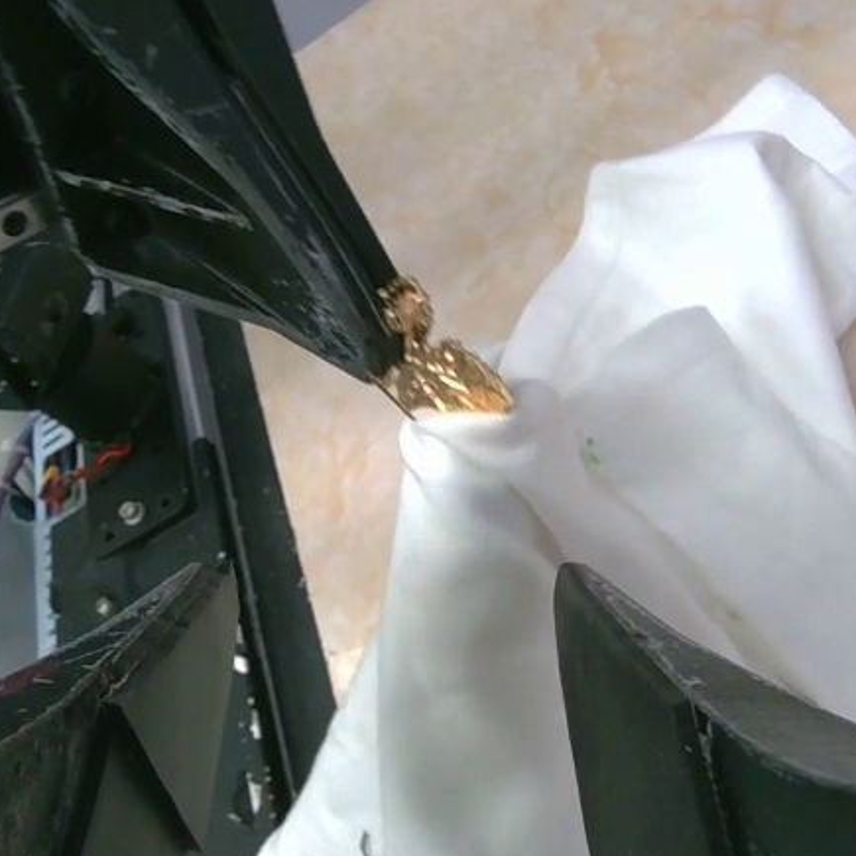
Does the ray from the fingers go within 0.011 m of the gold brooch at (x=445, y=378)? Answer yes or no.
no
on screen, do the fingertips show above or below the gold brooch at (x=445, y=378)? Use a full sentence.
The fingertips appear below the gold brooch at (x=445, y=378) in the picture.
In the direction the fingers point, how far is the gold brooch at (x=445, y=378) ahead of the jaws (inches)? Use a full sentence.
Depth-wise, along the approach, the gold brooch at (x=445, y=378) lies in front of the fingers by 1.0 in.
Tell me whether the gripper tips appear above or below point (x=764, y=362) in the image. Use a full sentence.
The gripper tips appear below point (x=764, y=362) in the image.
